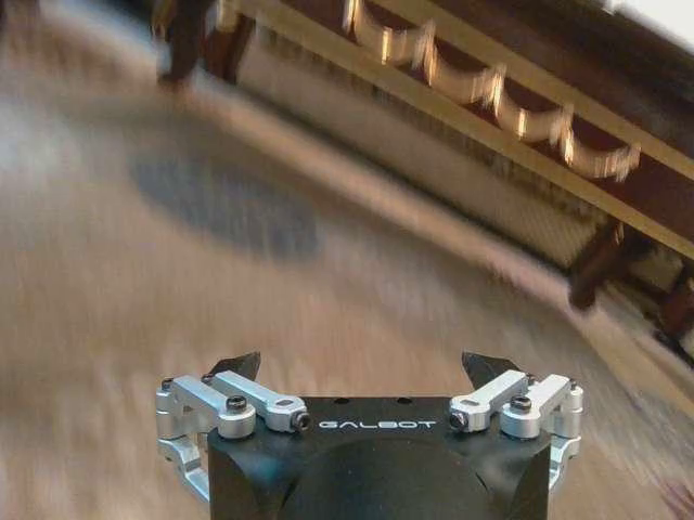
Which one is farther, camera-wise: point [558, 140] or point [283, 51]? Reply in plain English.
Of the two, point [558, 140] and point [283, 51], the farther is point [283, 51].
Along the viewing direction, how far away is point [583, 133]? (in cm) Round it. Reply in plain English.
The estimated depth of point [583, 133] from the camera is 69 centimetres.
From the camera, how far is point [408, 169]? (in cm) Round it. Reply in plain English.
Looking through the camera, point [408, 169] is about 178 centimetres away.
